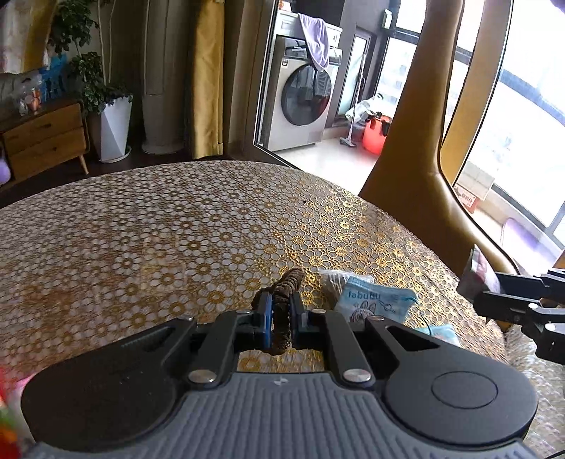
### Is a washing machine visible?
Yep

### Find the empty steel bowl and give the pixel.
I'd need a view that shows the empty steel bowl, and this one doesn't.

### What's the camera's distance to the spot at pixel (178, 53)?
112.0 centimeters

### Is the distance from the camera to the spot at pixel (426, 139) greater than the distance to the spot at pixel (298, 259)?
Yep

